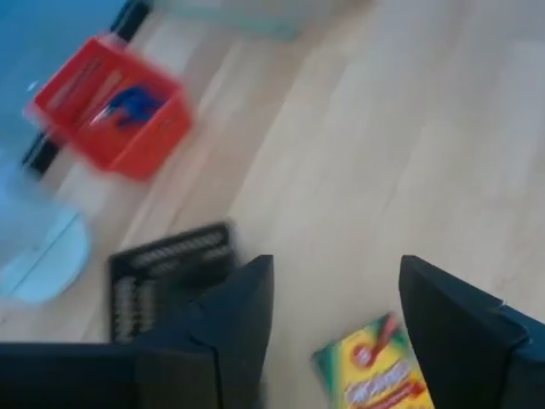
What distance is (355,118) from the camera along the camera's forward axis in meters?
0.351

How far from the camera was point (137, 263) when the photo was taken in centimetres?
32.2

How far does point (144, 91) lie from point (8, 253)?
0.214 m

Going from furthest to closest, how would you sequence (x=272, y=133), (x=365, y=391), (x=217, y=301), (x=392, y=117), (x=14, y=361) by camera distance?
(x=272, y=133), (x=392, y=117), (x=365, y=391), (x=217, y=301), (x=14, y=361)

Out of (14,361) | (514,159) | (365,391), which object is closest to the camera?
(14,361)

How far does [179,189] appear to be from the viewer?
0.383 metres

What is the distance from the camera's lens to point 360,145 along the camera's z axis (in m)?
0.340

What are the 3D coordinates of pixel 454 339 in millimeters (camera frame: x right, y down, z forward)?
(37, 28, 72)

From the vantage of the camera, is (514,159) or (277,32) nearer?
(514,159)

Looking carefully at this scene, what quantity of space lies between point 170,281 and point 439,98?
300mm

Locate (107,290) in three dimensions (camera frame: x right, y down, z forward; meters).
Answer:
(-0.130, 0.069, 0.304)

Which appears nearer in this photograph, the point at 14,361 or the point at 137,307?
the point at 14,361

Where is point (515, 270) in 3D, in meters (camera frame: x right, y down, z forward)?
(0.185, 0.050, 0.265)

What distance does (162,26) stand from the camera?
0.477 m

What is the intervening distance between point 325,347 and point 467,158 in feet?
0.653

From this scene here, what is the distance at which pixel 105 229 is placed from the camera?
1.293 ft

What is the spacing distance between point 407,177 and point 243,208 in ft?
0.498

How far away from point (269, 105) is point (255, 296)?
1.084ft

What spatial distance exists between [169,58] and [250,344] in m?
0.443

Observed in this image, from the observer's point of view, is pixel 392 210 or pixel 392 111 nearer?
pixel 392 210

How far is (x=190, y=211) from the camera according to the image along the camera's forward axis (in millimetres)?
370

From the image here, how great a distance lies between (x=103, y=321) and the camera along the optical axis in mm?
357

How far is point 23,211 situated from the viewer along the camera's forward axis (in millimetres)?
322
